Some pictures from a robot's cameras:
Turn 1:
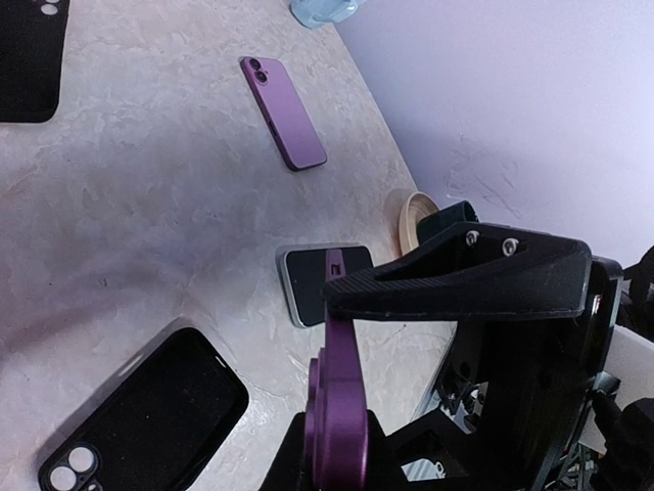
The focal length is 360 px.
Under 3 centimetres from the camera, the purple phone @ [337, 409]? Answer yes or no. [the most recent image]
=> No
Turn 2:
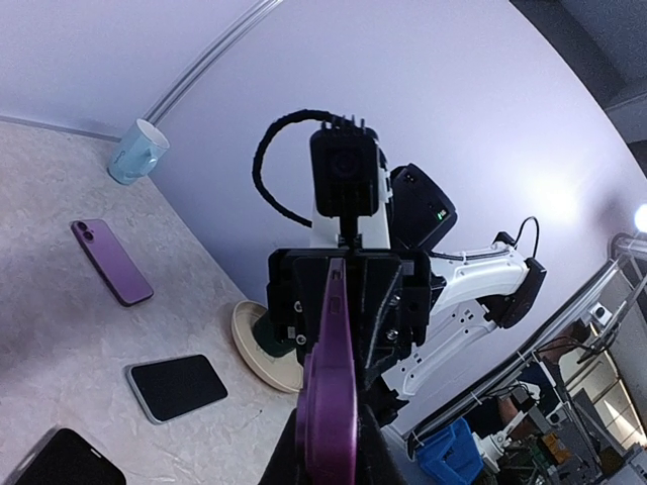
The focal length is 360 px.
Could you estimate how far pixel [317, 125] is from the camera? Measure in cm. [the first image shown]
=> 44.1
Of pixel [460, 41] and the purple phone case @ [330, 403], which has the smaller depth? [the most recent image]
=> purple phone case @ [330, 403]
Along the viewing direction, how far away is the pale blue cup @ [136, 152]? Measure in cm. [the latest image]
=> 56.2
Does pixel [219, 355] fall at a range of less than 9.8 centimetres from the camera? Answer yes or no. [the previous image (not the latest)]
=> No
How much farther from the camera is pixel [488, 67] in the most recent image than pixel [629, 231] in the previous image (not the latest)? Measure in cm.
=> 16.9
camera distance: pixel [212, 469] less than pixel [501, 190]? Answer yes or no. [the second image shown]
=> Yes
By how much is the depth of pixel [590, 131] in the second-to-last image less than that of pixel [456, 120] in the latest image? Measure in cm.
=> 20.5
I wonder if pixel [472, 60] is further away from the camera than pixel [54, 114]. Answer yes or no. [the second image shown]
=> Yes
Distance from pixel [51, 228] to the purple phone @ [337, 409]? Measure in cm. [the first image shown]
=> 21.2
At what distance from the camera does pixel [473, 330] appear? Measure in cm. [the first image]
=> 14.2
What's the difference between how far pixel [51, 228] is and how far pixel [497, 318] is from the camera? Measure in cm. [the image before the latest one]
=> 8.5
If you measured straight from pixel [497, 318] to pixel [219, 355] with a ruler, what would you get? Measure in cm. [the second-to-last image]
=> 19.7
